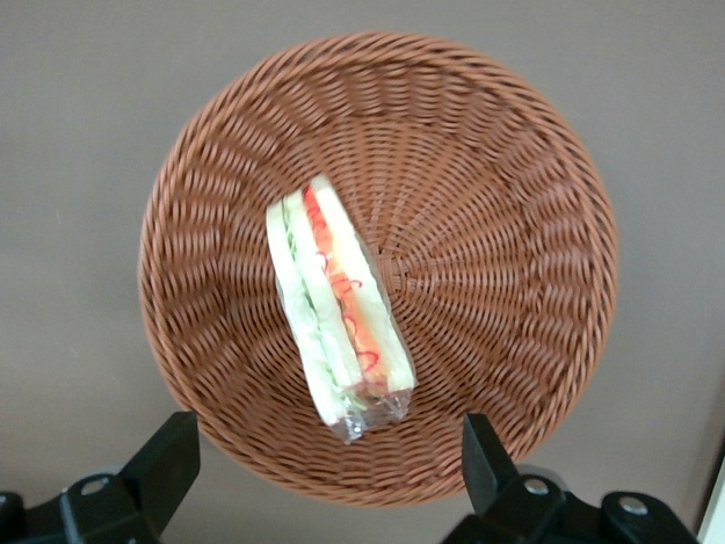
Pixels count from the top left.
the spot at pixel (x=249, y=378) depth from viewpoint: 32 cm
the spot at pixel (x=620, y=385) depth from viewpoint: 34 cm
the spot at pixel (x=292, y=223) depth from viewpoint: 26 cm
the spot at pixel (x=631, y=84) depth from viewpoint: 31 cm
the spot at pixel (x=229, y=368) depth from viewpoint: 31 cm
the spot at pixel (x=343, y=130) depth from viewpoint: 30 cm
